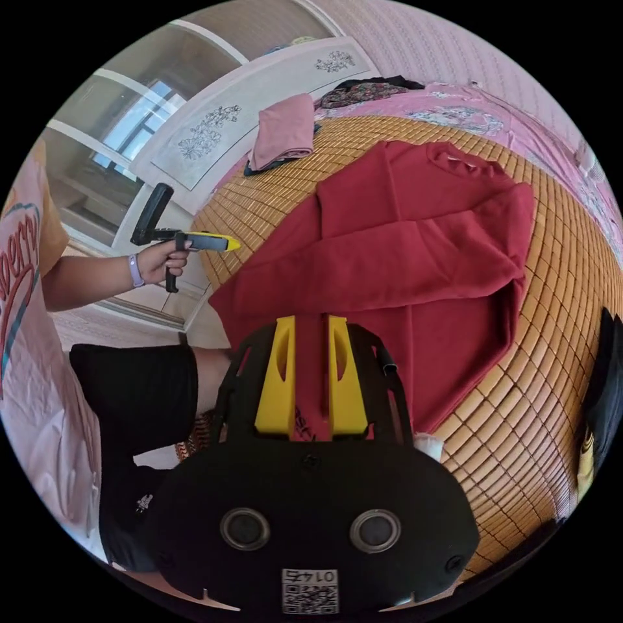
(1) Which one is more distant from the lens: pixel 335,226 or pixel 311,180?
Solution: pixel 311,180
(2) Which one is more distant from the lens: pixel 445,417 or pixel 370,238?
Solution: pixel 370,238
(3) Which one is more distant from the lens: pixel 252,220 or pixel 164,219?
Solution: pixel 164,219
(4) Judging from the image, how far is pixel 311,180 from pixel 164,219?
Solution: 1004 mm
(5) depth of pixel 413,352
Solution: 190 mm
